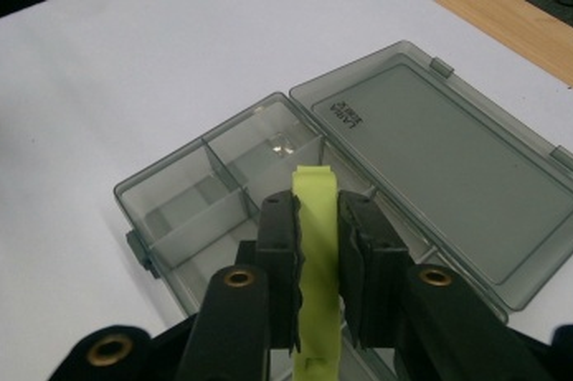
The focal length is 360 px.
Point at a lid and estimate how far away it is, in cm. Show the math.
Location: (501, 197)
Opposite edges: (355, 63), (565, 256)
Apparent size = sqrt((565 - 355)**2 + (256 - 63)**2) = 285 px
Actual size ~ 20.2 cm
Distance = focal length * actual size / apparent size = 360 * 20.2 / 285 = 25.5 cm
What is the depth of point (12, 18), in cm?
36.4
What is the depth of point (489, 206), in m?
0.246
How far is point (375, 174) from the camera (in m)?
0.223
